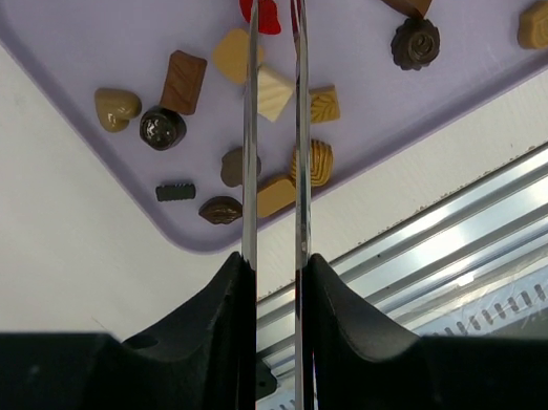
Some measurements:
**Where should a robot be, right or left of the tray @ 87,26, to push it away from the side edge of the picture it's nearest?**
left

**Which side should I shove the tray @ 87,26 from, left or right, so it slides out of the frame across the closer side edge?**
right

